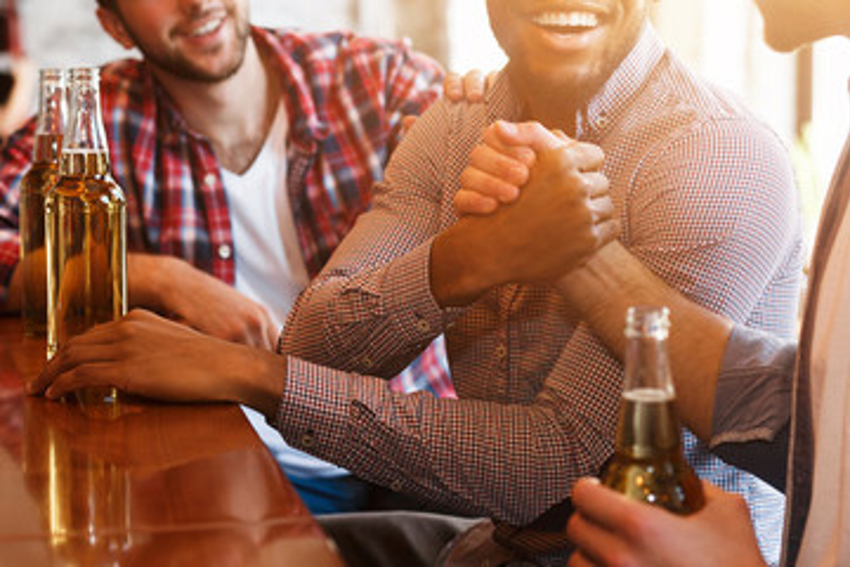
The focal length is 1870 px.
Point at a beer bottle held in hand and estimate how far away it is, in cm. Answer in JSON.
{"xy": [86, 227], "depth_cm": 136.9}
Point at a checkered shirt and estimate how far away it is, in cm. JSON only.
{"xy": [530, 331], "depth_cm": 143.3}
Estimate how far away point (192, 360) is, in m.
1.28
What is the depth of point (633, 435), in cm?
100.3
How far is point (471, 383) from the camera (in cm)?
146.6
